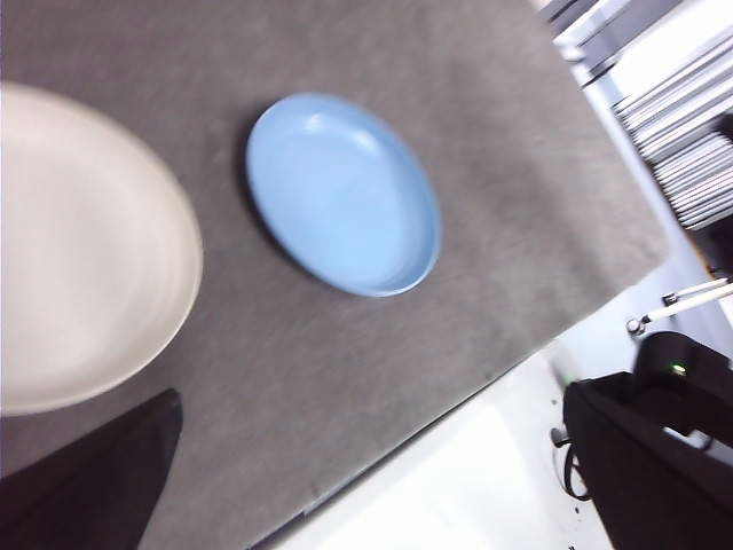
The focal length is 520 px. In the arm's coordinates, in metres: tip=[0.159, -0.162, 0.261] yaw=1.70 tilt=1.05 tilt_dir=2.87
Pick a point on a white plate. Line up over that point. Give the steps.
White plate: pixel (79, 253)
Going straight down, the gripper lands at: (137, 523)
Gap right in the picture: about -0.071 m
Gap up in the picture: about 0.148 m
Picture right, in the arm's axes = (cos(yaw), sin(yaw)) = (cos(1.70), sin(1.70)) = (-0.129, 0.992)
Picture up, in the arm's axes = (-sin(yaw), cos(yaw)) = (-0.992, -0.129)
Move = gap right * picture right + gap up * picture up = -0.071 * (-0.129, 0.992) + 0.148 * (-0.992, -0.129) = (-0.138, -0.090) m
Target = tip + move = (0.159, -0.162) + (-0.138, -0.090) = (0.021, -0.252) m
Distance to move = sqrt((-0.138)^2 + (-0.090)^2) = 0.165 m
Lined up already (within 0.02 m)? 0.165 >= 0.02, so no
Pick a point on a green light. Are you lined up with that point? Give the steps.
Green light: pixel (679, 370)
Going straight down, the gripper lands at: (137, 523)
Gap right in the picture: about 0.404 m
Gap up in the picture: about 0.137 m
Picture right, in the arm's axes = (cos(yaw), sin(yaw)) = (cos(1.70), sin(1.70)) = (-0.129, 0.992)
Picture up, in the arm's axes = (-sin(yaw), cos(yaw)) = (-0.992, -0.129)
Move = gap right * picture right + gap up * picture up = 0.404 * (-0.129, 0.992) + 0.137 * (-0.992, -0.129) = (-0.188, 0.383) m
Target = tip + move = (0.159, -0.162) + (-0.188, 0.383) = (-0.029, 0.221) m
Distance to move = sqrt((-0.188)^2 + 0.383^2) = 0.427 m
Lined up (within 0.02 m)? 0.427 >= 0.02, so no
